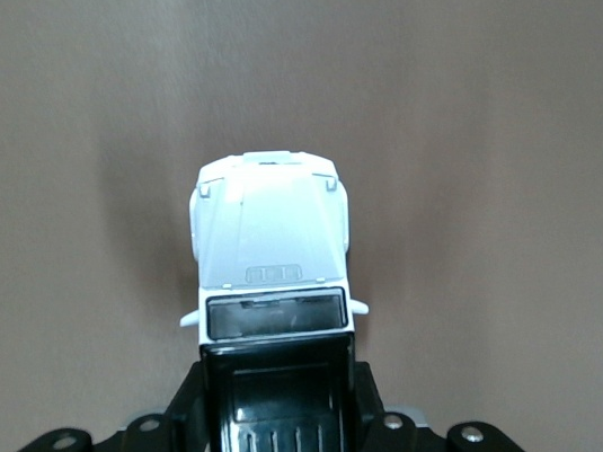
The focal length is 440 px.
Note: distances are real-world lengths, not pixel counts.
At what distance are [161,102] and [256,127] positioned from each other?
0.036 meters

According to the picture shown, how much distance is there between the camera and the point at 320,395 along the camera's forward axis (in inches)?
4.96

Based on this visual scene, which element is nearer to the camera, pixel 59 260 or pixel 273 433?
pixel 273 433

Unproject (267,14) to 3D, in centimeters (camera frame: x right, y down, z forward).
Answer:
(-1.2, -7.7, 15.8)

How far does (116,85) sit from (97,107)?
0.035 ft

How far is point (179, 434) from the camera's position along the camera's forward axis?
12.2 centimetres

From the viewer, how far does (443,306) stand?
0.178 meters

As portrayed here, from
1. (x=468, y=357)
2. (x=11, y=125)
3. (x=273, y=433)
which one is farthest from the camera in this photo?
(x=468, y=357)

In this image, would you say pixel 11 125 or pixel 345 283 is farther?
pixel 11 125

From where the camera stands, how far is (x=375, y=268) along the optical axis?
17.5 centimetres

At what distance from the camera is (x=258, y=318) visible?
0.412ft

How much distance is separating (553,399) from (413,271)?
0.297 feet

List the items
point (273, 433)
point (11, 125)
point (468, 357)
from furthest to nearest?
1. point (468, 357)
2. point (11, 125)
3. point (273, 433)

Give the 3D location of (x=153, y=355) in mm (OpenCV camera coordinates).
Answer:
(-57, 50, 170)

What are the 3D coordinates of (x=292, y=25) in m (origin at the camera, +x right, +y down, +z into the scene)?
(-0.003, -0.074, 0.159)

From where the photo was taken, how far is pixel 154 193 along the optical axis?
16.4 centimetres

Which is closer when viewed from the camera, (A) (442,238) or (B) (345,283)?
(B) (345,283)

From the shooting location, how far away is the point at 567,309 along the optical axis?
18.7 cm

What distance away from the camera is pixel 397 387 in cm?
18.1

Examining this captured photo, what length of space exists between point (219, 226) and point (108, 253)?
60mm

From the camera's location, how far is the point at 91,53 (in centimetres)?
15.5

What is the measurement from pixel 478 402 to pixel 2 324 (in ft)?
0.633

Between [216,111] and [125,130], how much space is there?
0.034 m
